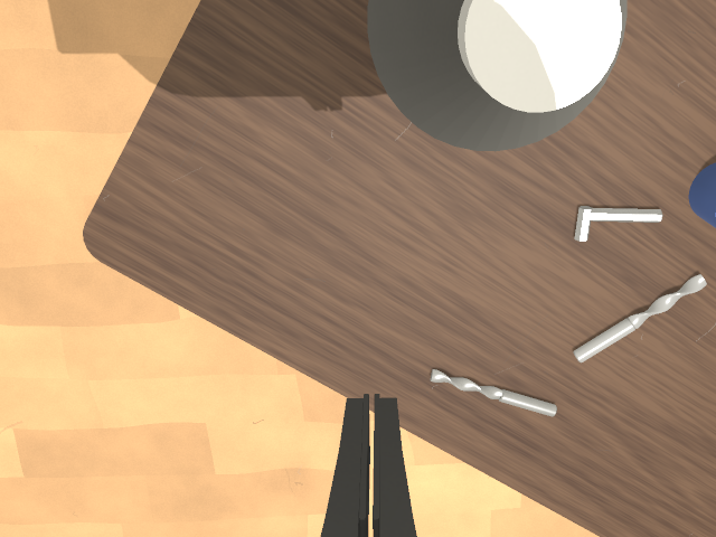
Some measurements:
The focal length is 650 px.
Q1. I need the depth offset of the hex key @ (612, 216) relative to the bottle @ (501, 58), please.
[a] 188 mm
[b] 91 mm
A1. a

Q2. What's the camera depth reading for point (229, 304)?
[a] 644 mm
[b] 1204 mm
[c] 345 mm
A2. c

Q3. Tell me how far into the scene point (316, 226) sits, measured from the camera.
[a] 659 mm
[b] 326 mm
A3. b

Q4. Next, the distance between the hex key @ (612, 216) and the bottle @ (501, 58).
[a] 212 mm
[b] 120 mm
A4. a

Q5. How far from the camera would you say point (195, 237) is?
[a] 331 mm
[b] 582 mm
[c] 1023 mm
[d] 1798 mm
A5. a

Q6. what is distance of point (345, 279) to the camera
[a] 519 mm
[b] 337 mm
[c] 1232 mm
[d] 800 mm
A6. b

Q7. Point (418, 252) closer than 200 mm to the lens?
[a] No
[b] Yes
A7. a

